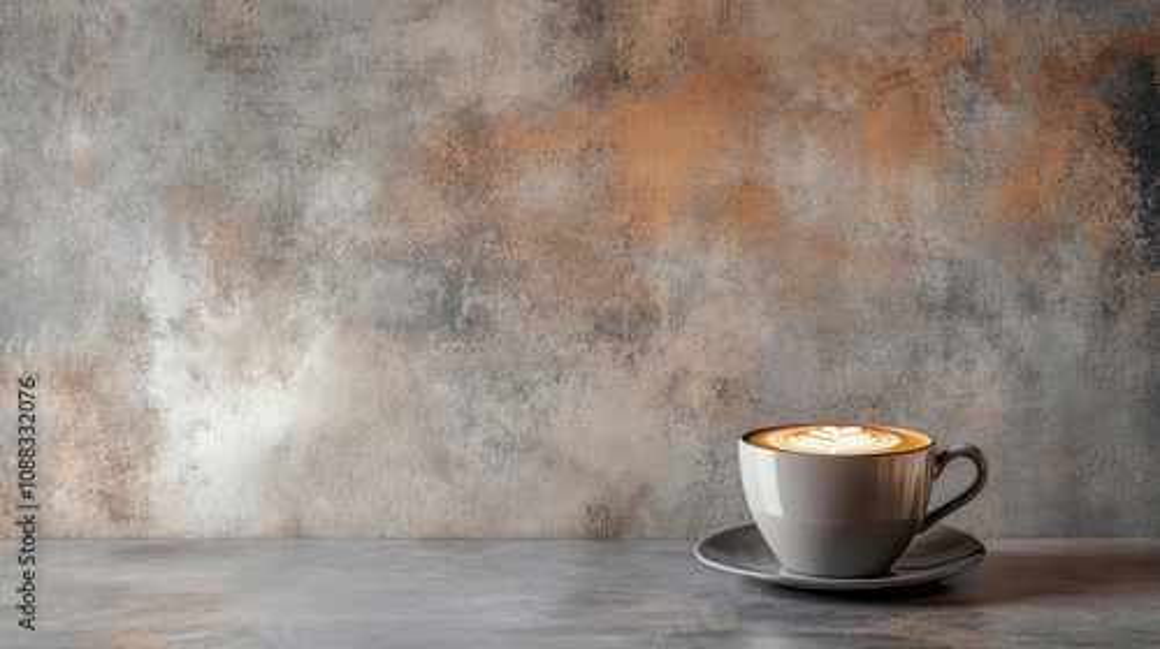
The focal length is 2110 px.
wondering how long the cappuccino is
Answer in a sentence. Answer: The longest side of the cappuccino is approximately 0.097 m.
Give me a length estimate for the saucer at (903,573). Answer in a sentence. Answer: The estimated length of the saucer at (903,573) is 0.152 m.
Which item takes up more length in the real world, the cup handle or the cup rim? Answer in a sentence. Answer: Of the cup handle and the cup rim, the bigger one in real life is the cup rim.
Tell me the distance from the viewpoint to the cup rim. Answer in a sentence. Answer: Along the camera's viewing axis, the cup rim is 1.054 m out.
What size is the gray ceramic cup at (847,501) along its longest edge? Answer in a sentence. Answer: The estimated length of the gray ceramic cup at (847,501) is 0.118 m.
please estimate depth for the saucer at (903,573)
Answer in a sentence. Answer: The saucer at (903,573) is at a depth of 1.080 m.
